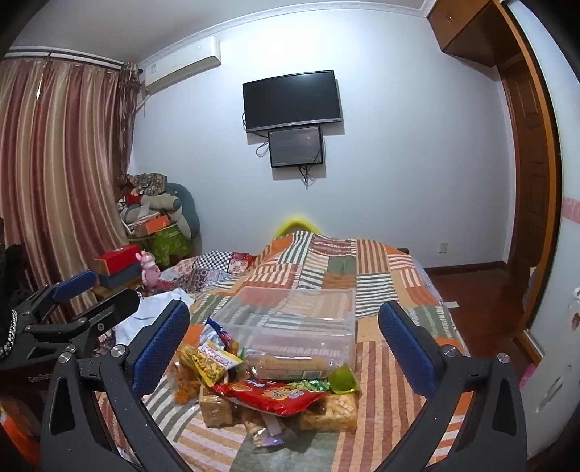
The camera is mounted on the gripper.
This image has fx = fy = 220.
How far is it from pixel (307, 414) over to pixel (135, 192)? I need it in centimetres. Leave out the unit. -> 223.4
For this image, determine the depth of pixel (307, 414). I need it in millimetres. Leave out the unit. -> 211
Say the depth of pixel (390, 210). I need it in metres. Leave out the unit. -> 1.606
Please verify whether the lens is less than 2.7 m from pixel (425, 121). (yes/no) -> Yes
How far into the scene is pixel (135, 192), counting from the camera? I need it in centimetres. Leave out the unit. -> 177.6
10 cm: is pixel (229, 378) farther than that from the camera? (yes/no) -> Yes
